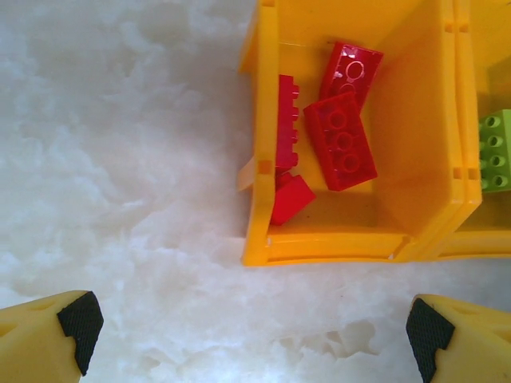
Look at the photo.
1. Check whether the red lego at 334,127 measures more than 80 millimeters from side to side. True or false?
False.
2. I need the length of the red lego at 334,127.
Measured along its longest side, the red lego at 334,127 is about 64 millimeters.
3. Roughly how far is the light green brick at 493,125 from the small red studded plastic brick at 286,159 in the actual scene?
In the real scene, the light green brick at 493,125 and the small red studded plastic brick at 286,159 are separated by 178 millimeters, point to point.
